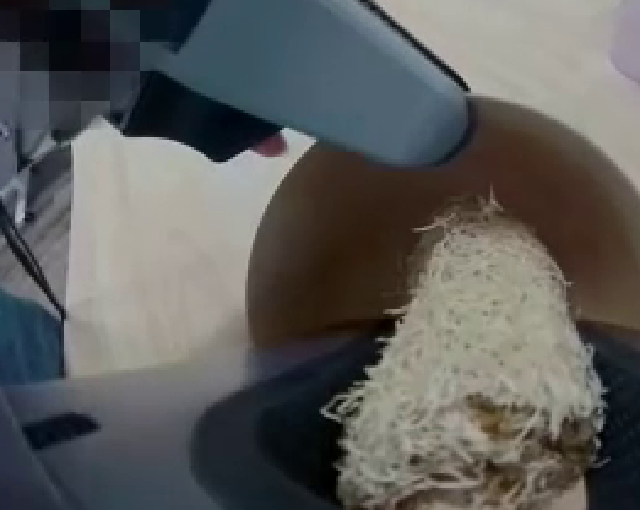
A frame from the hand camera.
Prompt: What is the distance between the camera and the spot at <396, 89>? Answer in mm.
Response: Approximately 74 millimetres.

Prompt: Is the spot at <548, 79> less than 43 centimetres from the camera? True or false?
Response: true

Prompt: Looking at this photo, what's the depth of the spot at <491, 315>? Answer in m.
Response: Close to 0.083 metres.

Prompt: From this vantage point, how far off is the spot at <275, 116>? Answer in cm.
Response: Close to 7.9 centimetres.

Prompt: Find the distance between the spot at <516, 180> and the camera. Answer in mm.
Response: 95 millimetres or so.

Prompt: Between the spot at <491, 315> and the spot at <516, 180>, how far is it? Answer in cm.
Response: I get 4.1 centimetres.

